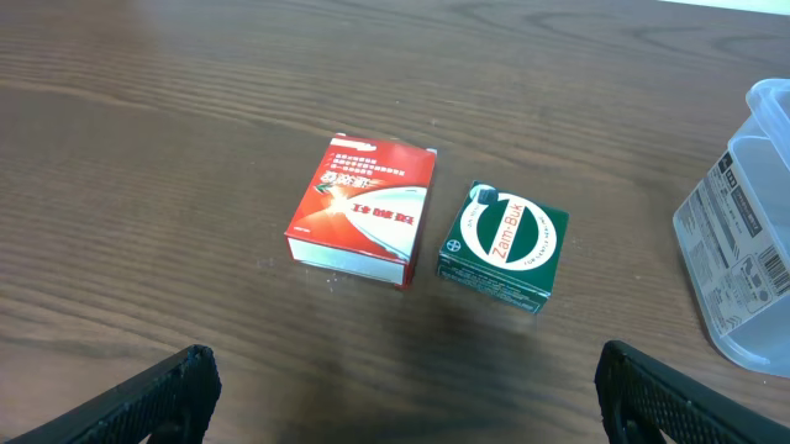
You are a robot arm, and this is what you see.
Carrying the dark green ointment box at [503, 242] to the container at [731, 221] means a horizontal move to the right in the frame.
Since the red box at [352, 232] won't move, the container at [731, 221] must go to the left in the image to meet it.
